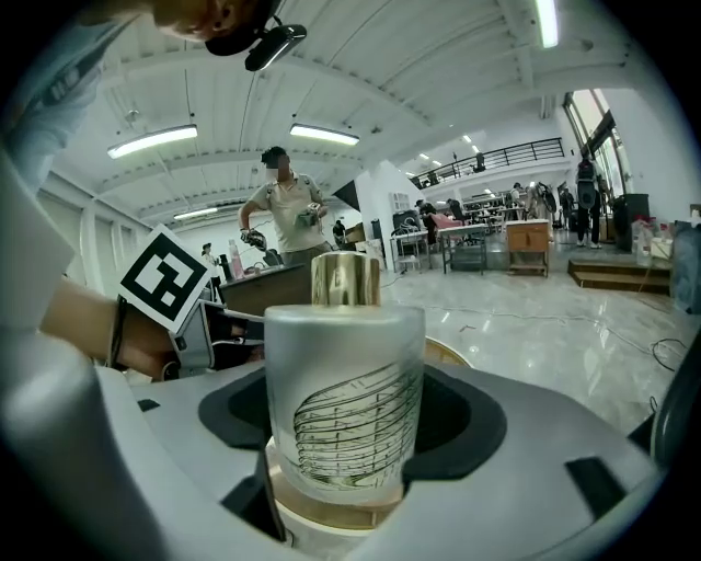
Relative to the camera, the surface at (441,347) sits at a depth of 45.2 centimeters.
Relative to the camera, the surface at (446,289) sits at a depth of 204.3 centimeters.
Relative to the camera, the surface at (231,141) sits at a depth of 192.2 centimeters.
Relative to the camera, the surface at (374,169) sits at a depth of 369.2 centimeters.
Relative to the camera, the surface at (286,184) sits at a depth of 119.6 centimeters.
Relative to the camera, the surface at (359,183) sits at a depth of 445.3 centimeters.
